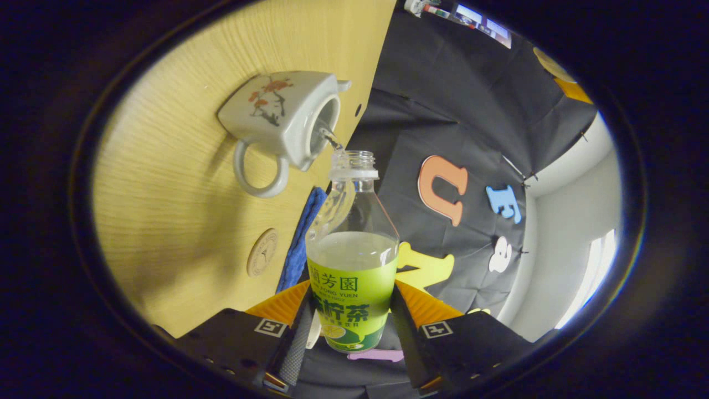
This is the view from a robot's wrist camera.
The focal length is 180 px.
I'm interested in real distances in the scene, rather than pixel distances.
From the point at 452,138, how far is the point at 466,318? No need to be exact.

1051 millimetres

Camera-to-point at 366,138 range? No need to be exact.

748 millimetres

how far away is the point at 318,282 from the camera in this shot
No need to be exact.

99 millimetres

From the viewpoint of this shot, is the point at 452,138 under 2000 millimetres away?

yes

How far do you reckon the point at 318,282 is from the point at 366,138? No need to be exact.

759 millimetres

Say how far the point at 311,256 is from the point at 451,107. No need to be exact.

1040 millimetres

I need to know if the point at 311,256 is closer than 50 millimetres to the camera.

no

